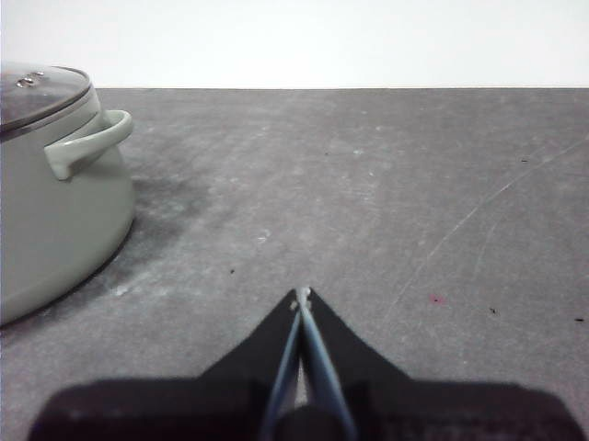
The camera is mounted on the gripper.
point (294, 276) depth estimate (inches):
13
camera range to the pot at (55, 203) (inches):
11
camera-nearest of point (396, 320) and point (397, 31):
point (396, 320)
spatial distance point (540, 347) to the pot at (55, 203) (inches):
13
